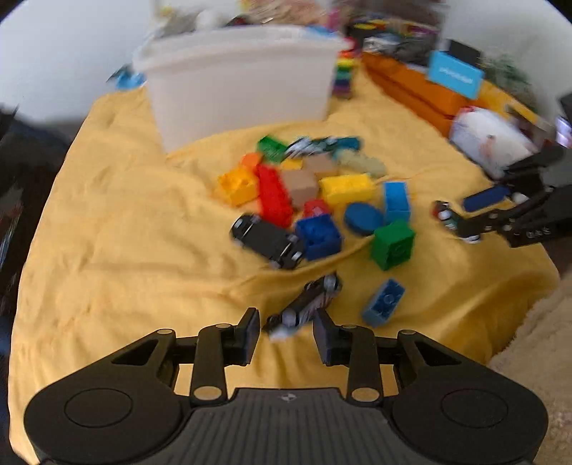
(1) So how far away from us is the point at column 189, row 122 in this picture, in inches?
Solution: 10.8 inches
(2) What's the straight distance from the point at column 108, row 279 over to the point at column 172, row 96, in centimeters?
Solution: 20.3 centimeters
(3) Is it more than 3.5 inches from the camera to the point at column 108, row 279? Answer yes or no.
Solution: Yes
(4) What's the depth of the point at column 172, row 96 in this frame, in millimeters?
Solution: 236 millimeters
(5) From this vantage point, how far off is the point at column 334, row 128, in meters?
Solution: 0.350 meters
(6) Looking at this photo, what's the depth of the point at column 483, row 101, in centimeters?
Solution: 35.2 centimeters
